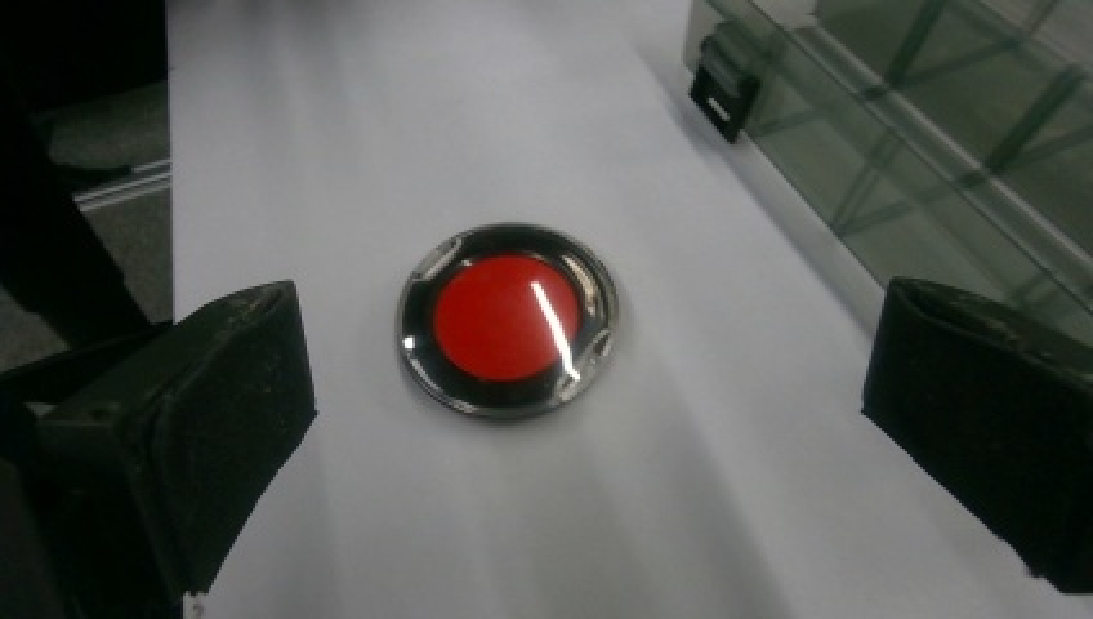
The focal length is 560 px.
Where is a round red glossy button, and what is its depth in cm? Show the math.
Position in the image: (506, 315)
Edge pixels: (434, 318), (578, 318)
Span in pixels = 578 − 434 = 144 px
True span ≈ 4.0 cm
Distance = focal length × true span / span in pixels = 560 × 4.0 / 144 = 15.6 cm
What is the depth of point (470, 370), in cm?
14.9
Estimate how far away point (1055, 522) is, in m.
0.062
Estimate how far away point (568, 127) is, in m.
0.206
